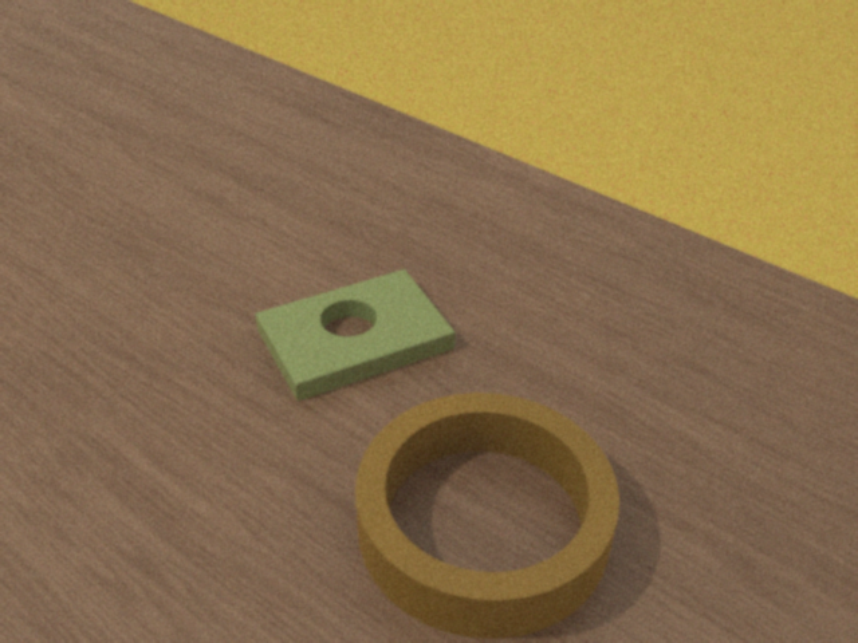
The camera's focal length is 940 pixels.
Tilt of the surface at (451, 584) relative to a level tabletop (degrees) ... 0°
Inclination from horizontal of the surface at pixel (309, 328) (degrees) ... 0°
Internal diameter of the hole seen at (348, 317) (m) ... 0.027 metres
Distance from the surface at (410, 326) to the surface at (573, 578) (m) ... 0.157 metres
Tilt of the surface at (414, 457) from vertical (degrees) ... 0°
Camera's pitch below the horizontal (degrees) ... 41°
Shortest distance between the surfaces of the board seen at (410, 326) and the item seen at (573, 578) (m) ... 0.046 metres
